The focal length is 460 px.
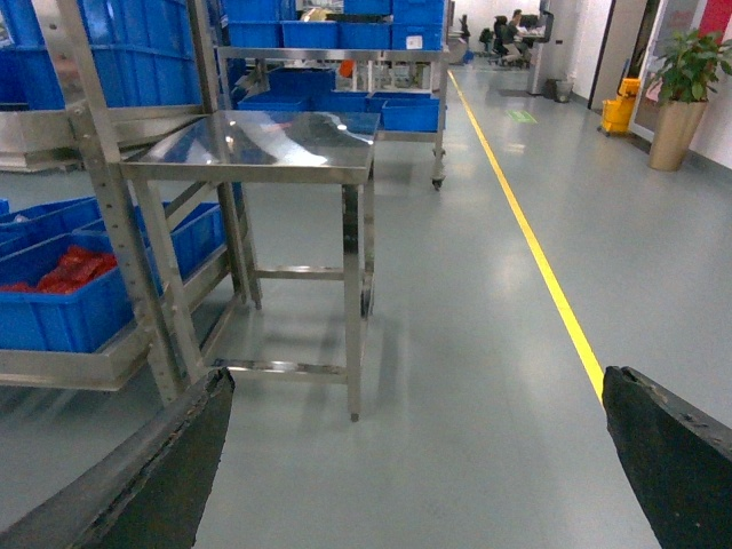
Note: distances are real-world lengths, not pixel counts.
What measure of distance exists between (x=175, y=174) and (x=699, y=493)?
3.540 ft

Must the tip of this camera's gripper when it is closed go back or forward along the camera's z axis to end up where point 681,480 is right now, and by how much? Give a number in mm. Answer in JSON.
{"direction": "back", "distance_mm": 22}

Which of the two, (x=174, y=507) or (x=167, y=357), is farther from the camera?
(x=167, y=357)

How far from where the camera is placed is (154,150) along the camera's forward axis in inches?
42.62

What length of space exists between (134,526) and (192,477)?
0.017 metres

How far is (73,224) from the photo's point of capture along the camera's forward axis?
167.3 cm

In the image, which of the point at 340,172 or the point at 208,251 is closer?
the point at 340,172

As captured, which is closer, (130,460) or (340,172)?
(130,460)

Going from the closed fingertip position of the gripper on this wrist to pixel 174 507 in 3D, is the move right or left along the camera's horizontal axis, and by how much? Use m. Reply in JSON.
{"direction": "left", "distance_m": 0.042}

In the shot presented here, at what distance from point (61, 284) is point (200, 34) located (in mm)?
845

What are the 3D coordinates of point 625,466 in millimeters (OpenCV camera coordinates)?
(51, 37, 94)

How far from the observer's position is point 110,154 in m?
0.968

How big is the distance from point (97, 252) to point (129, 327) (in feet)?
1.332

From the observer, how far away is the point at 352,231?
1050 mm

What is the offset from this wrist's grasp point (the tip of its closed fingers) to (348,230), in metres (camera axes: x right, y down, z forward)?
(-0.067, -0.145, 0.942)

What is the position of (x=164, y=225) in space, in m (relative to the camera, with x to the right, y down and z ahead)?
(-0.499, -0.139, 1.090)

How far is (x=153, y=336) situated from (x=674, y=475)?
129.4 cm

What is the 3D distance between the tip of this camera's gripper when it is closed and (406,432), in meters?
1.322

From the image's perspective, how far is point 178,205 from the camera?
117.8 cm

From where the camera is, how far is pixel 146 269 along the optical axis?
1.132 m

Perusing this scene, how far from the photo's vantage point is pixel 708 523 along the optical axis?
0.245 ft

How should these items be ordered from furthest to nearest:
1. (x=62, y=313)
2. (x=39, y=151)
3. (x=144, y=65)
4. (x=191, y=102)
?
(x=191, y=102) > (x=144, y=65) > (x=62, y=313) > (x=39, y=151)

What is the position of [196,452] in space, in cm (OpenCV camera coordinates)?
(-3.2, 3.0, 8.2)

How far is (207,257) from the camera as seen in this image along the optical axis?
1739mm

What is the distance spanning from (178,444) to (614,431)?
0.086 m

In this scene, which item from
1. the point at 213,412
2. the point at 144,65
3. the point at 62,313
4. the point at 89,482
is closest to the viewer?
the point at 89,482

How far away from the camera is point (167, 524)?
0.075 meters
